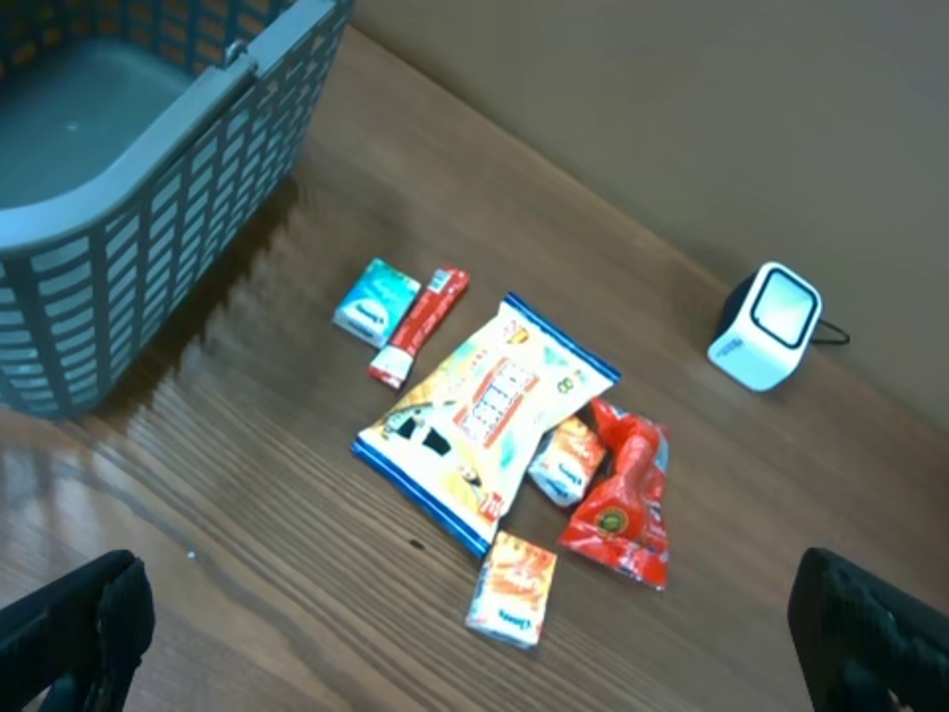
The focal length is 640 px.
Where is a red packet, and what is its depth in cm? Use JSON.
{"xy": [613, 533], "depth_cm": 54.8}
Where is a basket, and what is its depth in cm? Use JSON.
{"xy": [72, 129], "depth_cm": 54.9}
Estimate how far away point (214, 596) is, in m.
0.44
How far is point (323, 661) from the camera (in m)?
0.45
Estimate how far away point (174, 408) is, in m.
0.49
